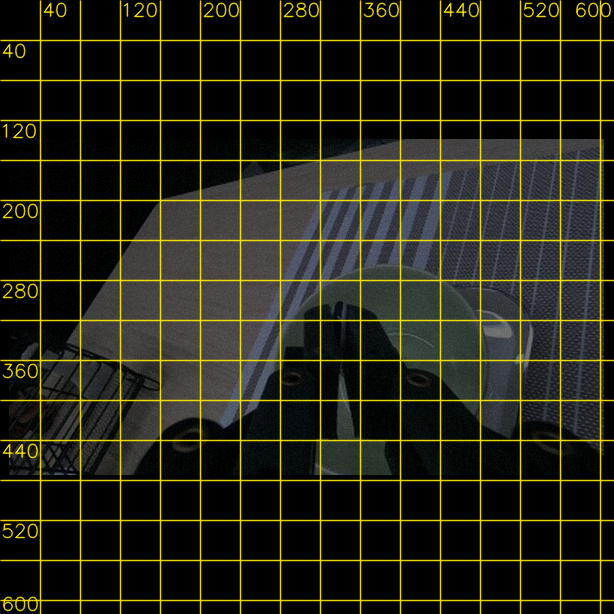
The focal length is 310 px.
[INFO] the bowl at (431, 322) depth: 19.1 centimeters
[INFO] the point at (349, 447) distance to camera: 17.7 centimeters
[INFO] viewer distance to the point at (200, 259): 46.4 centimeters
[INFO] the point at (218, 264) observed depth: 43.0 centimeters
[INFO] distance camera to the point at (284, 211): 40.7 centimeters
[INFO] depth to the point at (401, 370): 7.3 centimeters
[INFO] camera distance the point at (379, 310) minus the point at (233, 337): -13.3 centimeters
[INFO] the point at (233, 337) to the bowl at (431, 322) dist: 22.2 centimeters
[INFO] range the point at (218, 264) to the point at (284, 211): 11.9 centimeters
